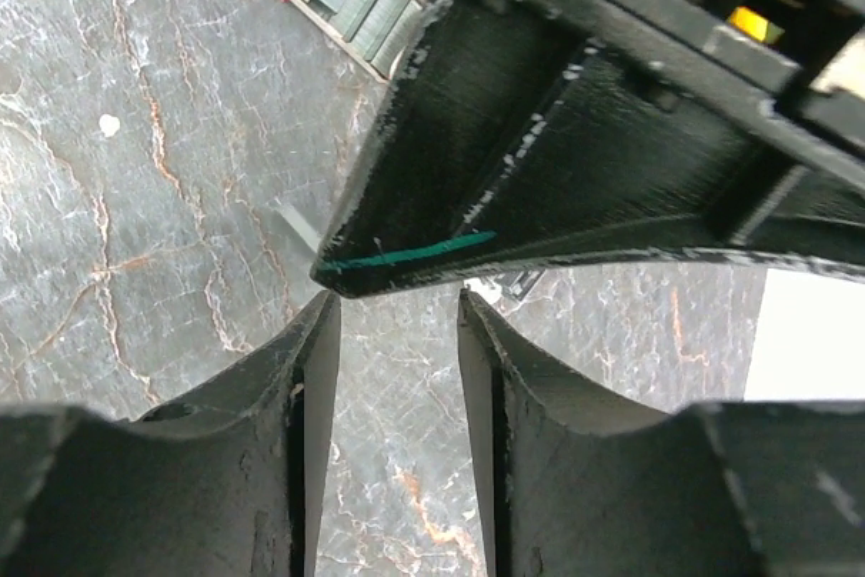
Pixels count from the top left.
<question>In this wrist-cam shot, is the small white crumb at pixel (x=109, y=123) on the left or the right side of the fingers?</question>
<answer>Left.</answer>
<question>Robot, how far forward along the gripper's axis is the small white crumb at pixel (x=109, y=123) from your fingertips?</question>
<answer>8.0 centimetres.</answer>
